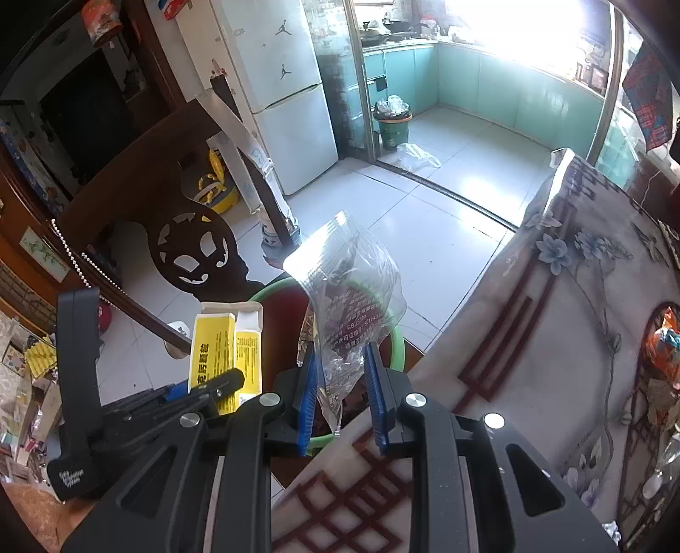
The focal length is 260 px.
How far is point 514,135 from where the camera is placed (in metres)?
1.707

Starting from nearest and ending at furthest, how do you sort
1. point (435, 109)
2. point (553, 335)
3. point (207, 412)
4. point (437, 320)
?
point (207, 412) < point (553, 335) < point (437, 320) < point (435, 109)

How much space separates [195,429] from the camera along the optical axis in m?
0.060

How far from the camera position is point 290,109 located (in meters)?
1.192

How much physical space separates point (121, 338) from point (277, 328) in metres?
1.611

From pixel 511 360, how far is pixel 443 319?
0.844 meters

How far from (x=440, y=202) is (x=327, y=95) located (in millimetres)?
1038

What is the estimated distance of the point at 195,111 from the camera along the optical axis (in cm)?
31.1

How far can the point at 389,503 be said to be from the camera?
0.526 ft

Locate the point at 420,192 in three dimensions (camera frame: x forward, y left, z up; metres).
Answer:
(1.420, -0.470, 0.551)

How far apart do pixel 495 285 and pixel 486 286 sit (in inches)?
0.44

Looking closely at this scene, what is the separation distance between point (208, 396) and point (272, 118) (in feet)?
4.725

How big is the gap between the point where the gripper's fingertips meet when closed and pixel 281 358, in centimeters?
36.4

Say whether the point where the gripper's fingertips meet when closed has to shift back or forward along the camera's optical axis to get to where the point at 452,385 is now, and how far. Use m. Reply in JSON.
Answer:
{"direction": "forward", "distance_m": 0.077}

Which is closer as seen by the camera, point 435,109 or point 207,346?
point 207,346

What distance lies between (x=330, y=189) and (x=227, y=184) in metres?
0.705

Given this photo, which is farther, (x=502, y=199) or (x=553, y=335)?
(x=502, y=199)

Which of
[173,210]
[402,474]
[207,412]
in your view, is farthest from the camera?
[173,210]

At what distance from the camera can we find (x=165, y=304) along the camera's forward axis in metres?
1.314

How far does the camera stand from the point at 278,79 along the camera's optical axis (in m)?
1.008

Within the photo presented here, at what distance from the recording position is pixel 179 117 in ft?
0.988

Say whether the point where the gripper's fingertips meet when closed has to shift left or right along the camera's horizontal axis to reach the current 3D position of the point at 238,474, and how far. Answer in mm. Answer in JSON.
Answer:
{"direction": "left", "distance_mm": 25}

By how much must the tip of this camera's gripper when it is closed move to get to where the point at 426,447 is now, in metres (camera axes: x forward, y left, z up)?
(-0.072, -0.022, -0.006)

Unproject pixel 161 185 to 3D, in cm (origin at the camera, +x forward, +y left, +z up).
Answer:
(34.3, 30.4, 17.1)

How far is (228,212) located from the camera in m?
1.640

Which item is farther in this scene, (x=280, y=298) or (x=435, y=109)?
(x=435, y=109)

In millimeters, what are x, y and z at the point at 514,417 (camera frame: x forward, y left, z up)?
(176, -158, -119)
